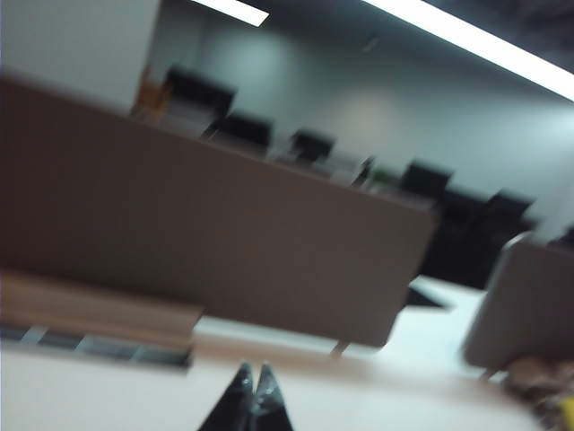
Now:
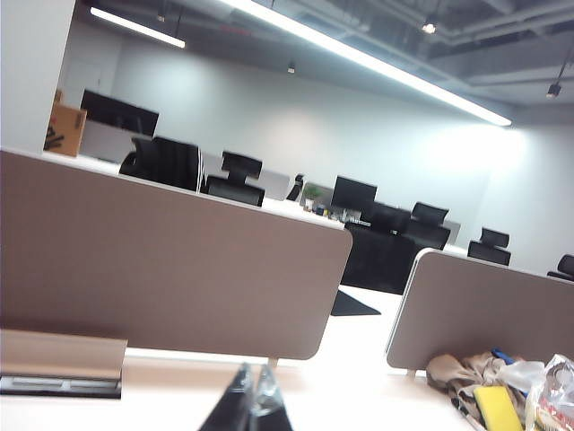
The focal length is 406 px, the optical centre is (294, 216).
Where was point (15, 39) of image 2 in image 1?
[106, 13]
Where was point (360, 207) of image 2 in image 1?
[434, 195]
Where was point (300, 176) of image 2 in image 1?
[371, 159]
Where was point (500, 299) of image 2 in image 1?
out of view
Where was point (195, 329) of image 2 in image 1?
[264, 303]
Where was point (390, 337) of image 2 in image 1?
[471, 331]
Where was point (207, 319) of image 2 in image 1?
[277, 294]
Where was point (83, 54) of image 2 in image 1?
[167, 33]
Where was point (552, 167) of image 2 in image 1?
out of view
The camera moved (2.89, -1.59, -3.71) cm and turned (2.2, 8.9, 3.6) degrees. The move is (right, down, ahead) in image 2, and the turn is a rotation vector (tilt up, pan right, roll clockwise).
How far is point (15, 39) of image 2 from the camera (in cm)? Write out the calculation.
Match in image 1: (106, 13)
Lens distortion: small
Corrected for the turn = (106, 13) rotated by (-2.2, -8.9, -3.6) degrees = (14, 30)
Shift in y = 30 - 39 = -9 px, too small to triangulate
Depth ~ 183.8 cm
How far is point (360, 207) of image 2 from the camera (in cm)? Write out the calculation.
Match in image 1: (434, 195)
Lens distortion: small
Corrected for the turn = (434, 195) rotated by (-2.2, -8.9, -3.6) degrees = (365, 205)
Shift in x = 365 - 360 = 5 px, too small to triangulate
Depth ~ 422.1 cm
